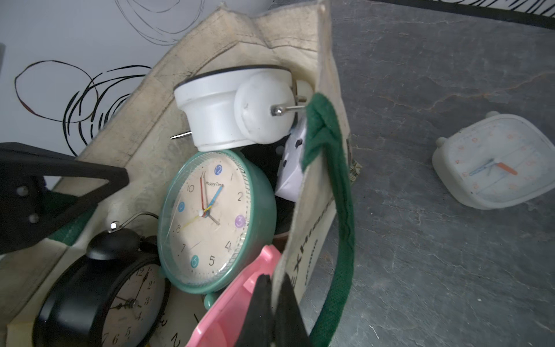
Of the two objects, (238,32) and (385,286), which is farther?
(385,286)

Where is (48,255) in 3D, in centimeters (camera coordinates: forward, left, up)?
(16.3, 18.9, -6.6)

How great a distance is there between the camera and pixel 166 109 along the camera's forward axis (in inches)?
8.31

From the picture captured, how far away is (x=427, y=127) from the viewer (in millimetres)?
294

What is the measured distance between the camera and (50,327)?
15.0cm

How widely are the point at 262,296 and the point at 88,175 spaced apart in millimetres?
177

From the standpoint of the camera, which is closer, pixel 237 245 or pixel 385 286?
pixel 237 245

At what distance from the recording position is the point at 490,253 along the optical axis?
230 mm

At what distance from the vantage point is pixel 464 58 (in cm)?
30.1

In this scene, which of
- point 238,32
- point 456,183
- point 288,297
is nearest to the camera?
point 288,297

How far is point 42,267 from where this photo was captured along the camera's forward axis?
161 millimetres

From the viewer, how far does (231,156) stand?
0.594 ft

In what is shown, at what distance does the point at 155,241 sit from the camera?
0.205m

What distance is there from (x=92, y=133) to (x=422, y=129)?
69.2 cm

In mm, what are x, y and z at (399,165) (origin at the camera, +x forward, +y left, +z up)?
(296, -194, 10)

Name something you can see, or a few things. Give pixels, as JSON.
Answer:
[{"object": "dark green handle", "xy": [345, 225]}]

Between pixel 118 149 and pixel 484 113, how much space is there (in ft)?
1.509

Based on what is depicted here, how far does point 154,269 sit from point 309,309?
22.4cm
